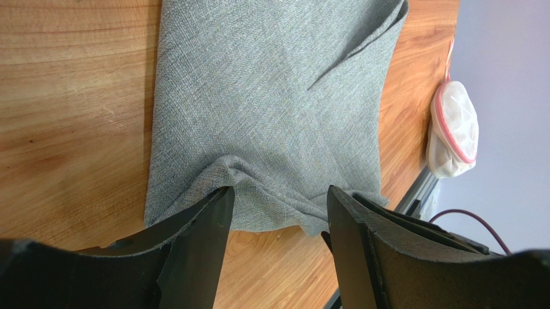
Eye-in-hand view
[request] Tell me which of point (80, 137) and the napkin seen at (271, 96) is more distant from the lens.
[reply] the napkin seen at (271, 96)
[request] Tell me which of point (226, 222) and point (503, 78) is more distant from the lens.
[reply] point (503, 78)
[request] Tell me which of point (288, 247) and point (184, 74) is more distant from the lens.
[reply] point (288, 247)
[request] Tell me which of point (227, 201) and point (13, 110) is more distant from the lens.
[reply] point (227, 201)
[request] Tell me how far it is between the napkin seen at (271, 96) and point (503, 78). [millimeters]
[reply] 588 mm
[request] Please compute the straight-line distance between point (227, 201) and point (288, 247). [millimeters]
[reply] 107 mm
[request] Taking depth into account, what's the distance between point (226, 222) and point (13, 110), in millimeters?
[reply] 92 mm
